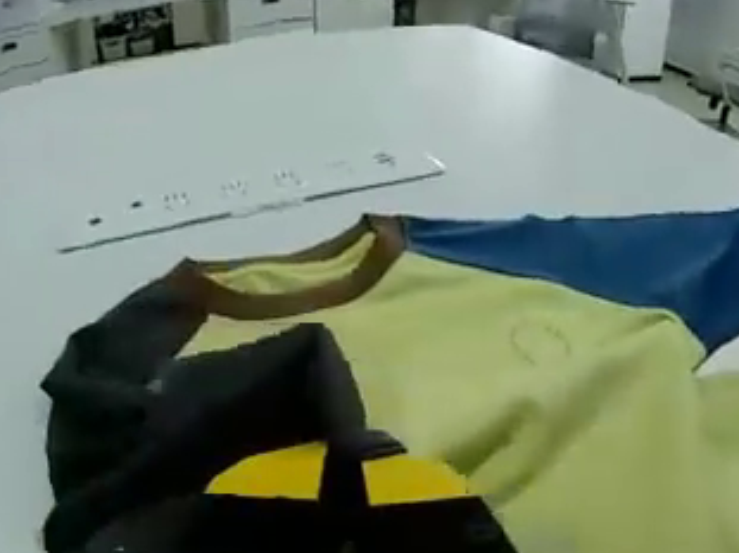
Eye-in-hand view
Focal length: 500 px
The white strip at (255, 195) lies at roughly 351 mm from the camera.
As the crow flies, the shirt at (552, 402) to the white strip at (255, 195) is 263 mm.
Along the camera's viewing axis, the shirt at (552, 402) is 153 mm out.
